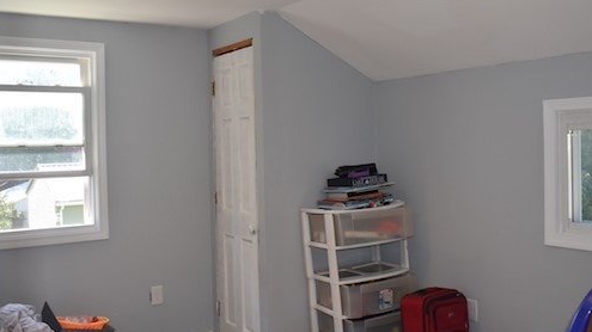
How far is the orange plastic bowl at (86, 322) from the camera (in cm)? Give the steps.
Endpoints: (58, 322), (109, 322)
Real size ≈ 30.1 cm
Apparent size = 109 − 58 = 51 px
Focal length ≈ 590 px
Distance from the camera = focal length × real size ÷ apparent size = 590 × 30.1 ÷ 51 = 348.2 cm
